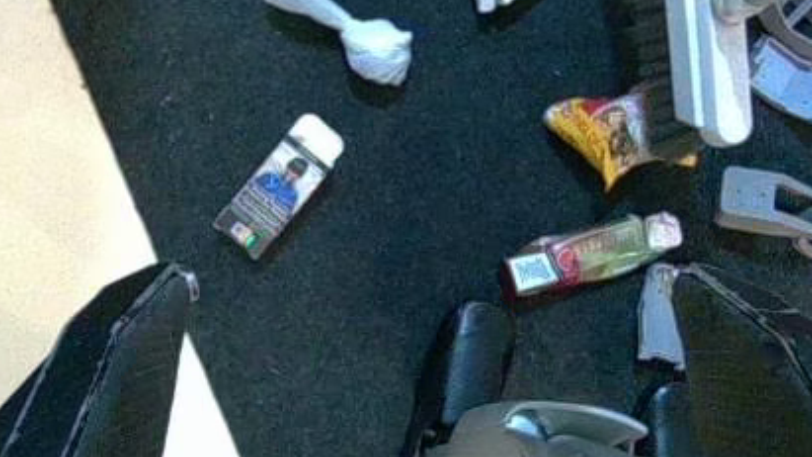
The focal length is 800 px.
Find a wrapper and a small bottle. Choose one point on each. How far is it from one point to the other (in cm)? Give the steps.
Wrapper: at (603, 137), depth ≈ 66.0 cm
Small bottle: at (281, 182), depth ≈ 65.9 cm
Gap in the image plane ≈ 26.9 cm
Depth gap = 66.0 - 65.9 = 0.1 cm
Distance = sqrt(gap in the image plane^2 + depth gap^2) = sqrt(26.9^2 + 0.1^2) = 26.9 cm
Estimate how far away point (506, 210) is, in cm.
69.2
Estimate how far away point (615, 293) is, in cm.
69.8
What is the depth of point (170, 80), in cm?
67.8
